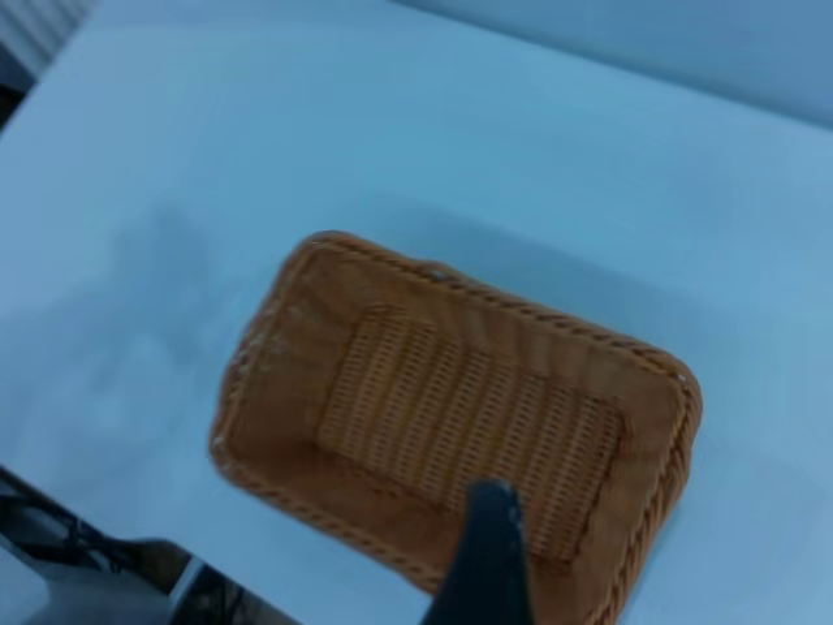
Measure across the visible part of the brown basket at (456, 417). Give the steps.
True size ≈ 31.9 cm
Edge pixels: (237, 351), (665, 517)
Size in pixels = √((665 − 237)² + (517 − 351)²) = 459 px
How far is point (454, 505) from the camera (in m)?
0.62
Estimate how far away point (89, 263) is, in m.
0.83
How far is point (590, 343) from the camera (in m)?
0.53
